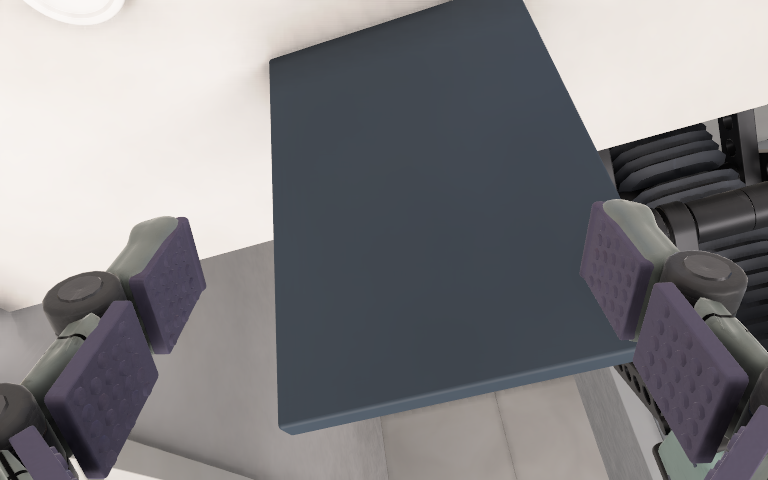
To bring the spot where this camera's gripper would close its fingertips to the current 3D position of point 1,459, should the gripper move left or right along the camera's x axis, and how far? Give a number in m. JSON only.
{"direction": "left", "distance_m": 0.057}

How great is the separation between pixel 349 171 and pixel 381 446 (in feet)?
6.33

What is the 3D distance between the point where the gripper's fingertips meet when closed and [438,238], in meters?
0.12

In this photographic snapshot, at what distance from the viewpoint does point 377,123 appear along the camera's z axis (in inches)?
12.04

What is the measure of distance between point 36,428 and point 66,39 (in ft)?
1.07

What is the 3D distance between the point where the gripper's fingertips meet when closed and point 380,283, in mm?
112

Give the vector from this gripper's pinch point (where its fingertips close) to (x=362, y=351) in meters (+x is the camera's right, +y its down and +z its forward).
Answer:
(-0.011, 0.047, 0.095)

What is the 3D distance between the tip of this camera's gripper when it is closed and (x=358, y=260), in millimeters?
121

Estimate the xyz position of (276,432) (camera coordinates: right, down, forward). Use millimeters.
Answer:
(-235, 421, 1165)

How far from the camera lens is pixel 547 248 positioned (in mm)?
238

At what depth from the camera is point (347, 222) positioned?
0.27 metres

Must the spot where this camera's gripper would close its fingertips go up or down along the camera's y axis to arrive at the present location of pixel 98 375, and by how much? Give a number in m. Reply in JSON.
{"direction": "down", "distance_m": 0.022}

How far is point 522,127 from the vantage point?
0.28 meters

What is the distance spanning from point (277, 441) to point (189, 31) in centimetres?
100.3

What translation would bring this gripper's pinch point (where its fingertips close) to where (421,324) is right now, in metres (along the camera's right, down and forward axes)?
(0.015, 0.035, 0.094)

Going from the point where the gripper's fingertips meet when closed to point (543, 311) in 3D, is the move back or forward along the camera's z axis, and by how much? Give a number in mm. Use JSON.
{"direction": "forward", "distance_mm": 83}

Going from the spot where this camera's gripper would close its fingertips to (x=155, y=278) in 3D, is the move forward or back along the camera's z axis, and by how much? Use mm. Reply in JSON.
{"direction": "back", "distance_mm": 23}

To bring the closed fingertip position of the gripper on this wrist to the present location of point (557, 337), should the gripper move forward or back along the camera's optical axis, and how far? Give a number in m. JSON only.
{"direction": "forward", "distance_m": 0.076}

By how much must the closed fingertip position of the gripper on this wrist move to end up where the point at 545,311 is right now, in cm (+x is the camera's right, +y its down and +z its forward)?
(6.6, 2.8, 8.3)

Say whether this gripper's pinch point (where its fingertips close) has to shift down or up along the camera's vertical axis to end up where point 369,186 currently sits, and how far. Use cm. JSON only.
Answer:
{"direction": "up", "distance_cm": 3.1}
